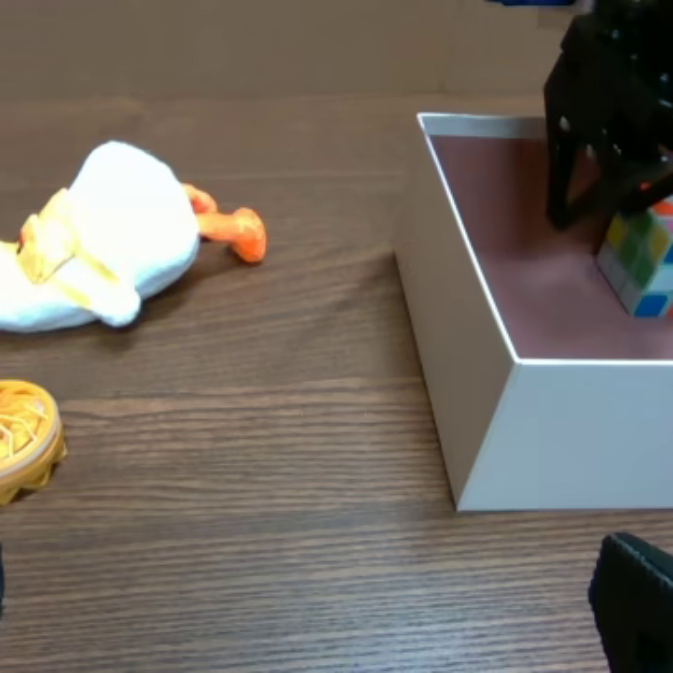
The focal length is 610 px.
Measured against the claw, the duck at (101, 251) lies left.
The remaining forward travel before the fingers are even with the duck at (101, 251) is 22.0 cm.
